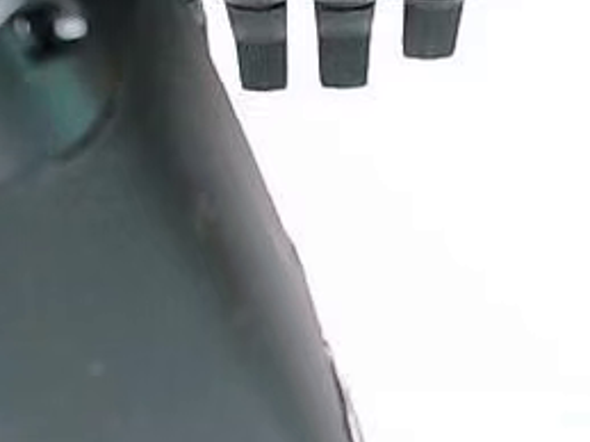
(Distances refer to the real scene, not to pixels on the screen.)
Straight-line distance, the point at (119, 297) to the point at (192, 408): 1.6cm.
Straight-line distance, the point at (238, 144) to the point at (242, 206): 0.7cm.
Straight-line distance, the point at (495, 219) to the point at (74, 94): 53.1cm.
